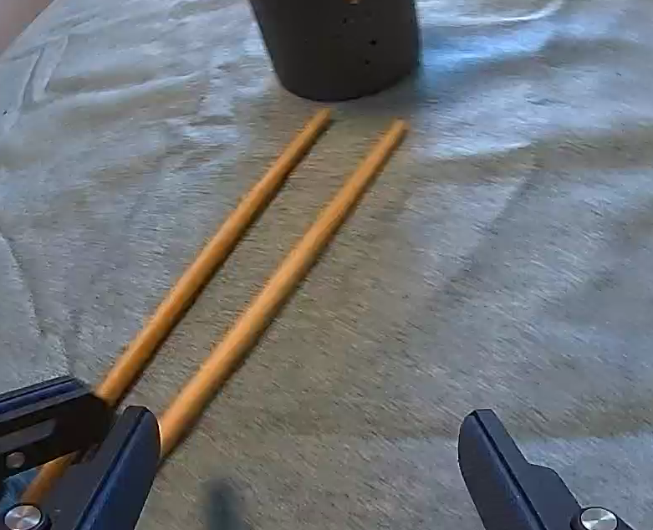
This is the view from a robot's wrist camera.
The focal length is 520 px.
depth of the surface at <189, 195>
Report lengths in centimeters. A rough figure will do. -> about 21 cm
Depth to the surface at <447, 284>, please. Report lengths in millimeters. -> about 162 mm
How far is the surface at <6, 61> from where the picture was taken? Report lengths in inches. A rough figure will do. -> about 15 in
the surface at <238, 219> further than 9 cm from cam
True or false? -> true
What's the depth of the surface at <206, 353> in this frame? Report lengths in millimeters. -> about 167 mm
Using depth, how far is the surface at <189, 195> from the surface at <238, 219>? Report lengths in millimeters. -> about 34 mm
